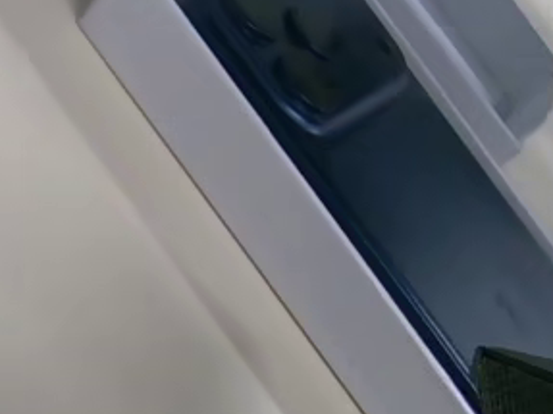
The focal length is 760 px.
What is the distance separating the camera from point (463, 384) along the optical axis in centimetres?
13.5

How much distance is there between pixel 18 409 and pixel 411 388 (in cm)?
7.1

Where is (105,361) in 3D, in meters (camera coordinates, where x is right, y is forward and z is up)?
(-0.026, 0.114, -0.024)

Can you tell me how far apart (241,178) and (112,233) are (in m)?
0.03

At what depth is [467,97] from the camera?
0.24 metres

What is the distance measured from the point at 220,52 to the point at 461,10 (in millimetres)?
171

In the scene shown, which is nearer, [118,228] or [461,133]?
[118,228]

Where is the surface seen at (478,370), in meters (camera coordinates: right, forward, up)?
(0.027, 0.105, -0.022)

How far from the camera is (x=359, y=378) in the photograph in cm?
14.3

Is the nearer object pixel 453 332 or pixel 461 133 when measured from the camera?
pixel 453 332

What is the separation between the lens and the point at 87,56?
0.15 m

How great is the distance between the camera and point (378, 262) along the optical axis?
137 mm

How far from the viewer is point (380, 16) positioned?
20.4 cm

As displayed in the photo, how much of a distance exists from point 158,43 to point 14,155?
0.119 feet

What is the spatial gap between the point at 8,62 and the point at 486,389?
9.6 cm

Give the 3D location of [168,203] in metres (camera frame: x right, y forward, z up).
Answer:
(-0.020, 0.144, 0.000)

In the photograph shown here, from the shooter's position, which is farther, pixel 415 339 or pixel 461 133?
pixel 461 133

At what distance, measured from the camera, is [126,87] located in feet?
0.50

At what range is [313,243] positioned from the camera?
0.14 meters

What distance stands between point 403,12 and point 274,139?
0.12 meters

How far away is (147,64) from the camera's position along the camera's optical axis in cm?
14.6
